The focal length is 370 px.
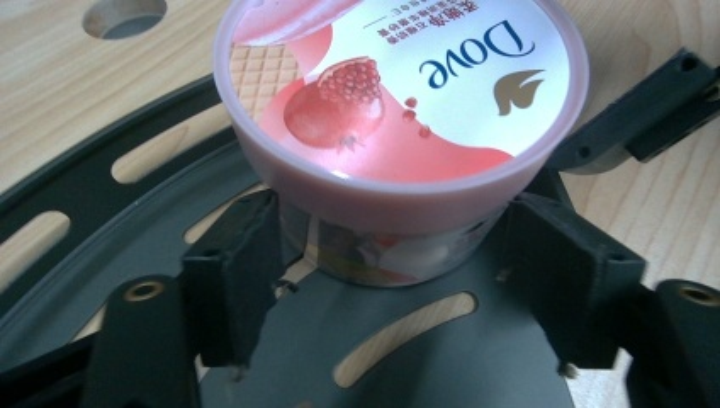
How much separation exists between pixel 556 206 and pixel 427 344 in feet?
0.22

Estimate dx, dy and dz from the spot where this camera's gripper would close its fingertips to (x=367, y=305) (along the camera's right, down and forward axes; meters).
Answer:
(-0.007, 0.029, 0.021)

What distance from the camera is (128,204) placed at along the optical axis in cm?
14.8

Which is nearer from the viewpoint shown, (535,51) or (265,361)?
(535,51)

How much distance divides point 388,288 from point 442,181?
0.07 meters

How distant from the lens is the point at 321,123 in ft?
0.28

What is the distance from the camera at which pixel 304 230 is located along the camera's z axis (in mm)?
95

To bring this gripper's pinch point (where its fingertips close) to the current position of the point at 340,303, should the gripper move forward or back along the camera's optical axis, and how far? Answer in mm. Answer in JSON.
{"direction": "forward", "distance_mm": 21}

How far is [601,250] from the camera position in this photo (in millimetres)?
68

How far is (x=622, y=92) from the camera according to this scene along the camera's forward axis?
0.19 meters

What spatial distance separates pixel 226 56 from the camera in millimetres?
95

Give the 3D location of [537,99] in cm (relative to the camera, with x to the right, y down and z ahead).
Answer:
(4.3, -2.5, 8.9)

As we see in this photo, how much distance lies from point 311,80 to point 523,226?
0.06 m

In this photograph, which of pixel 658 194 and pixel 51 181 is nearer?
pixel 51 181

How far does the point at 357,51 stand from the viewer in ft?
0.32

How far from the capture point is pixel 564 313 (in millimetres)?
75

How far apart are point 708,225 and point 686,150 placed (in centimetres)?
4.0

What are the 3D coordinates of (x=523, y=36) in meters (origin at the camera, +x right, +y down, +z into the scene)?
(0.045, -0.046, 0.100)

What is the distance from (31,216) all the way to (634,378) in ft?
0.56

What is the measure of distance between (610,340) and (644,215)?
0.11 metres

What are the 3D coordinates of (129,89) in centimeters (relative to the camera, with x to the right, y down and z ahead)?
(-12.2, -6.1, 19.3)

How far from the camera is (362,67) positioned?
93mm

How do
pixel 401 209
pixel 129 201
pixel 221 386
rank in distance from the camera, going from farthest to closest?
pixel 129 201, pixel 221 386, pixel 401 209

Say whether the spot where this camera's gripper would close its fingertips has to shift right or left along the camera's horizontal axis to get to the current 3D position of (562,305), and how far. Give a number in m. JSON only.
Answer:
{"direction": "right", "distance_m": 0.032}

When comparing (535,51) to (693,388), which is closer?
(693,388)

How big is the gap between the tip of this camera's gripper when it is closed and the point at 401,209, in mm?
33

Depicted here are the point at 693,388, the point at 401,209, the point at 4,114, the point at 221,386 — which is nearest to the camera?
the point at 693,388
